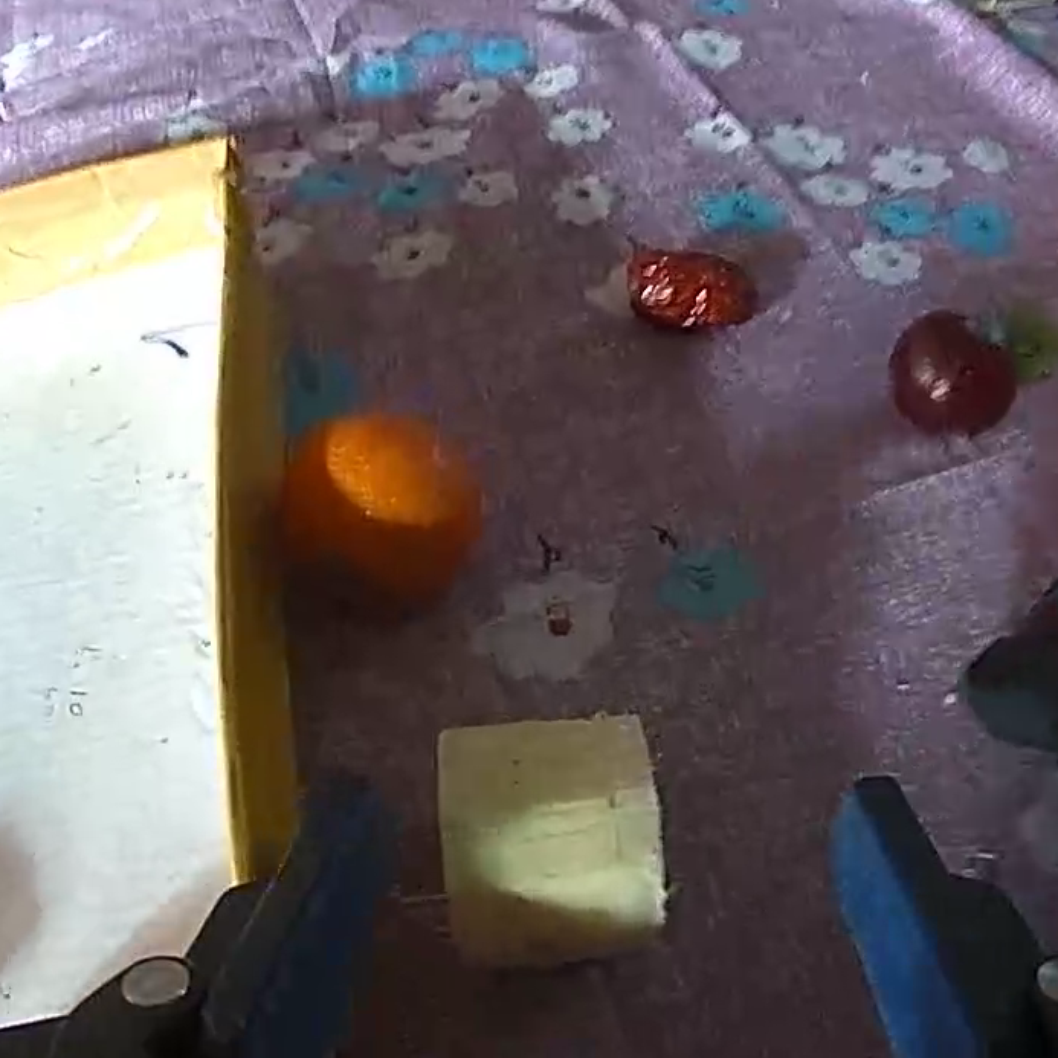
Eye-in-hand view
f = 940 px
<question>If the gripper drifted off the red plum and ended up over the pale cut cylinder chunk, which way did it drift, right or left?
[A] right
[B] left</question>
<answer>[B] left</answer>
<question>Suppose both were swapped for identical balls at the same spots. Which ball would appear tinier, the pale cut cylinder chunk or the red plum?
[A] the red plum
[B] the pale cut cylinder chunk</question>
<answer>[A] the red plum</answer>
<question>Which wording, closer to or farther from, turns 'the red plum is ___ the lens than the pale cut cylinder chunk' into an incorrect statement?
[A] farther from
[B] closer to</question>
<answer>[B] closer to</answer>
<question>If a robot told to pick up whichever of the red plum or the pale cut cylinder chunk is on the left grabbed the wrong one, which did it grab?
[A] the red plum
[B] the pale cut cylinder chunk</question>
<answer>[A] the red plum</answer>
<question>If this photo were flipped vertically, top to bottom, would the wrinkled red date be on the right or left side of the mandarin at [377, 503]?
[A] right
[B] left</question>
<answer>[A] right</answer>
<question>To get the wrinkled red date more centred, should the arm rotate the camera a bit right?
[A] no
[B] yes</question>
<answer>[B] yes</answer>
